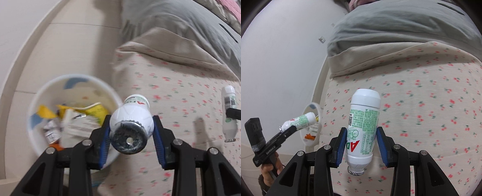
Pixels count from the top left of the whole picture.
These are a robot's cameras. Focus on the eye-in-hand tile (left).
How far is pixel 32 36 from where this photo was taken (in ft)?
1.789

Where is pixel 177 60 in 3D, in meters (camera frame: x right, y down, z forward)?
(0.148, -0.096, 0.288)

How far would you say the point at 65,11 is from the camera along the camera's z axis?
816mm

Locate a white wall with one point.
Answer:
(5, 11)

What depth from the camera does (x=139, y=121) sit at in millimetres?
98

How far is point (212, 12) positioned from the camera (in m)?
0.696

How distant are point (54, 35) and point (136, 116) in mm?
842

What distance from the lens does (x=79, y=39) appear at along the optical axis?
697 millimetres

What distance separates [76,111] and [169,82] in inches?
8.37

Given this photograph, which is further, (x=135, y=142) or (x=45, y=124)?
(x=45, y=124)

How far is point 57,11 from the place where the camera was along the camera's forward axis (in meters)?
0.770

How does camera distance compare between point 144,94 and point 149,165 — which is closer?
point 149,165

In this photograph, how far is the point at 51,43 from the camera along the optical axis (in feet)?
2.092

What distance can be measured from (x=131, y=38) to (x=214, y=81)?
350 mm

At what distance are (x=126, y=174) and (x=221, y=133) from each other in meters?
0.269

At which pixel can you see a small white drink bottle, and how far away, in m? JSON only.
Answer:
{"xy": [130, 121], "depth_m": 0.098}

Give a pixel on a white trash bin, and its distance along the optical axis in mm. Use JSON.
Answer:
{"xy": [41, 98], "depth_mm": 209}

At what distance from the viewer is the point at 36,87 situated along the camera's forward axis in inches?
20.04

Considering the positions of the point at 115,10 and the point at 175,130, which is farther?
the point at 115,10

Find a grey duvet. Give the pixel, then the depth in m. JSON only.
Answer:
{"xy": [177, 17], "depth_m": 0.219}

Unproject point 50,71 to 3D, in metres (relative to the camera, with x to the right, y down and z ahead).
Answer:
(-0.364, -0.127, 0.560)
